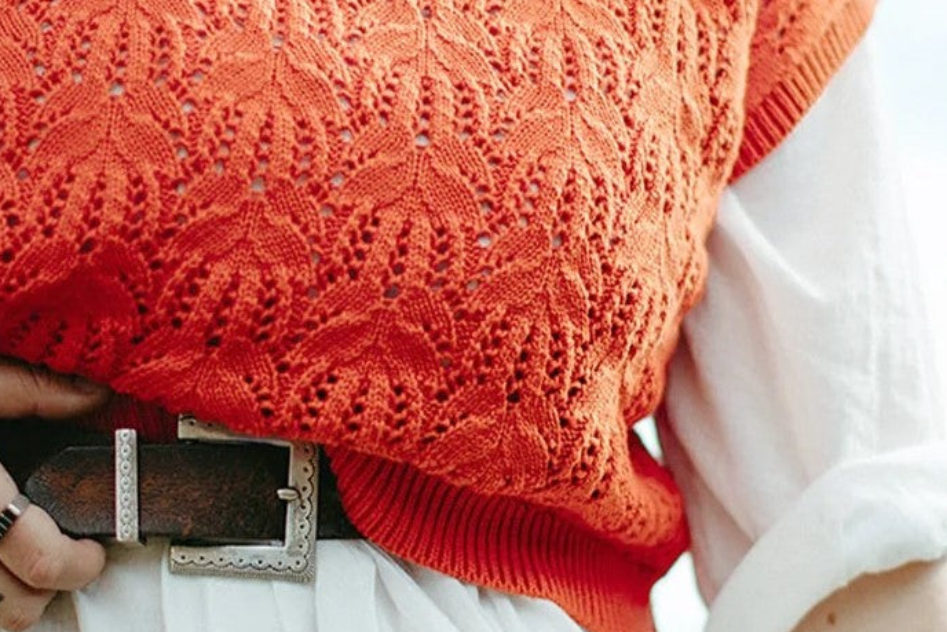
Question: the depth at the shirt cuff located at (x=825, y=563)? (Unit: centimeters)
Answer: 116.7 centimeters.

Question: Find the real distance, not the image one, between the belt keeper loop located at (x=125, y=486) and the silver belt buckle located at (x=259, y=552). (Unit: centimeters)
Answer: 5.3 centimeters.

Question: Could you estimate how far the belt keeper loop is from the camera? (Unit: centimeters)
Answer: 104.9 centimeters.

Question: How far is the shirt cuff located at (x=825, y=563) away from the rolled-up sleeve located at (x=810, y=401)? (Unit: centimeters)
Answer: 6.8 centimeters.

